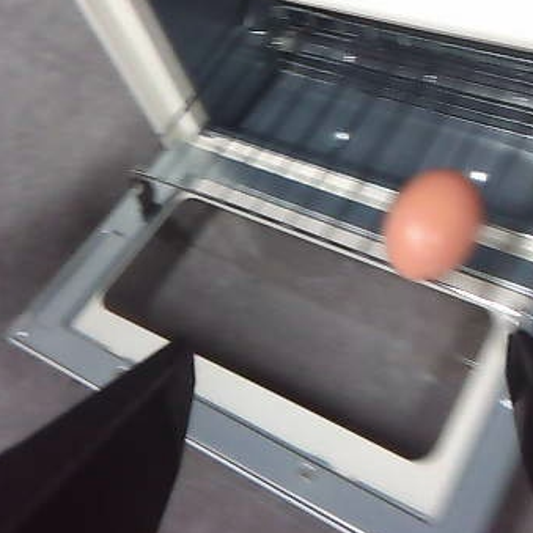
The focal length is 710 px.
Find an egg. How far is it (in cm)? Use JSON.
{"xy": [436, 213], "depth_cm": 36.4}
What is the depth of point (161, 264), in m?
0.479
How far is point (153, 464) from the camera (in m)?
0.101
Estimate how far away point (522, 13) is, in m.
0.263
